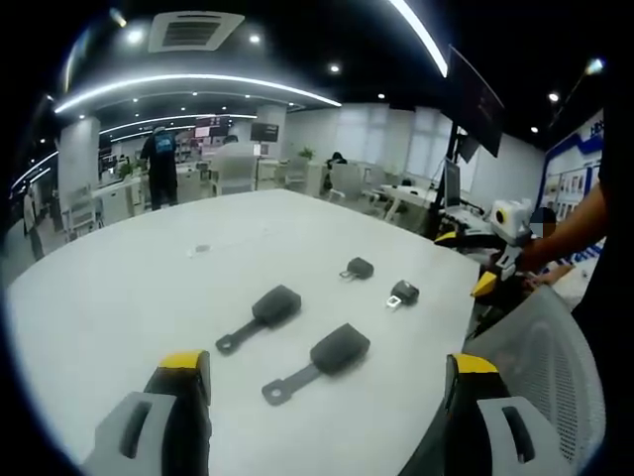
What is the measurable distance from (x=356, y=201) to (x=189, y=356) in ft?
10.331

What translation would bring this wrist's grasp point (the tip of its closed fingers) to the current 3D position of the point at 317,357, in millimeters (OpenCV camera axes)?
(-15, 73, 133)

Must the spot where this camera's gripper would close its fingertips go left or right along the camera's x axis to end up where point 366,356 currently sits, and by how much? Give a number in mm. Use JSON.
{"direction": "right", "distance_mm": 55}

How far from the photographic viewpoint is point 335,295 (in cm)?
40.7

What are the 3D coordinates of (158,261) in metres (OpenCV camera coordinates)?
(-0.421, 0.014, 0.404)

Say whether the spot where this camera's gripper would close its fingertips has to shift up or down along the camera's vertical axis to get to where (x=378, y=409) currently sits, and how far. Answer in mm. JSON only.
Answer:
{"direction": "down", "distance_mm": 131}

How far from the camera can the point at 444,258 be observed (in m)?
0.644

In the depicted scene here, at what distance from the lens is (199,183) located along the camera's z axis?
3050 mm

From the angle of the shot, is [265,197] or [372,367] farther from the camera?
[265,197]

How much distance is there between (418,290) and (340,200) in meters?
2.538

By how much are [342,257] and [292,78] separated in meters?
5.422

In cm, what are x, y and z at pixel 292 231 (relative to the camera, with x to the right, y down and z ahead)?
(-10.9, -7.9, 67.5)

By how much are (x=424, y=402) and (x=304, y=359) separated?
179 mm

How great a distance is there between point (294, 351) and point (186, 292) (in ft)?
0.800

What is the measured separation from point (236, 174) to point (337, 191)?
58.28 inches

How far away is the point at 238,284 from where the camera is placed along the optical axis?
39.1 centimetres

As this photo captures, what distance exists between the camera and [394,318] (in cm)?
36.1

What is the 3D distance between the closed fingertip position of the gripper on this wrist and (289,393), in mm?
153

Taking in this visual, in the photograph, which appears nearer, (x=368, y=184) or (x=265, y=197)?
(x=265, y=197)

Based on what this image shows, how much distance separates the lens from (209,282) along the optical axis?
0.380 meters

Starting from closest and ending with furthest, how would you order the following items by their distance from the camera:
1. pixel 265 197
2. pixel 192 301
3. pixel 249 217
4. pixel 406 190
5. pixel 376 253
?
pixel 192 301 < pixel 376 253 < pixel 249 217 < pixel 265 197 < pixel 406 190

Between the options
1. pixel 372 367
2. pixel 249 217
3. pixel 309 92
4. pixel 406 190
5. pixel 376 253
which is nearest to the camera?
pixel 372 367

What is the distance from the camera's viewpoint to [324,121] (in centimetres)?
542.5

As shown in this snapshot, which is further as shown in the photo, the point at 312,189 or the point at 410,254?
the point at 312,189

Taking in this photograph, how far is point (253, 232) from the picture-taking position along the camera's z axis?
63.2cm

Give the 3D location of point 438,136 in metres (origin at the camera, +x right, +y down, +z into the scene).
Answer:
(2.583, -2.747, 3.747)

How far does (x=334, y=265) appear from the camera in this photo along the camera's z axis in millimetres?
512
